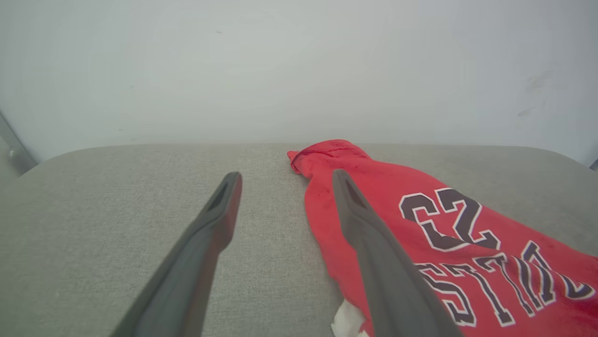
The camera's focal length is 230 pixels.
The camera is separated from the spot at (96, 254) by 22.1cm.
The scene depth at the spot at (268, 87) is 53.8cm.
The camera sees the spot at (475, 198) at a depth of 32.3cm.
Comparing how far the spot at (457, 203) and the spot at (253, 297) are from the camera, the farther is the spot at (457, 203).
The nearer to the camera, of the spot at (205, 25) and the spot at (509, 201), is the spot at (509, 201).
